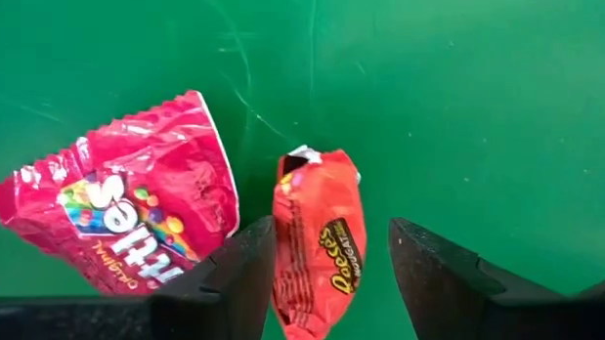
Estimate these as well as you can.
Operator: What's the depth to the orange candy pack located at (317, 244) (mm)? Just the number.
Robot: 98
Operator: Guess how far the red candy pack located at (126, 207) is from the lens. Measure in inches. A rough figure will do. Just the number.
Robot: 4
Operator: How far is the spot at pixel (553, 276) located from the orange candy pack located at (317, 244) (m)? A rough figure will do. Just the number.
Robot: 0.15
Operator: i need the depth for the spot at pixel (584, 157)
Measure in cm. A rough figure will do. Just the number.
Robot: 14
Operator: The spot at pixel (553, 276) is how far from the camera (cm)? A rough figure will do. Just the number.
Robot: 17
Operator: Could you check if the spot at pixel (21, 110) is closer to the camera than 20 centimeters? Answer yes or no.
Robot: Yes
